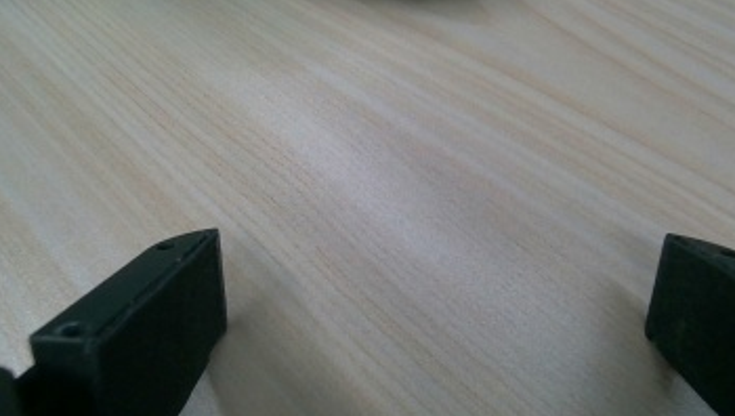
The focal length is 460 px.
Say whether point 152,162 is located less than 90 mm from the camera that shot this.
nope
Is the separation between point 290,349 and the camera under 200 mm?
yep
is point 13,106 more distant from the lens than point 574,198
yep
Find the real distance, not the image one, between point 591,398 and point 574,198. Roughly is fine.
approximately 46 mm
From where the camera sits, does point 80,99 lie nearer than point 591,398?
nope
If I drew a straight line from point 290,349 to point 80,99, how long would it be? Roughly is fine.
approximately 95 mm
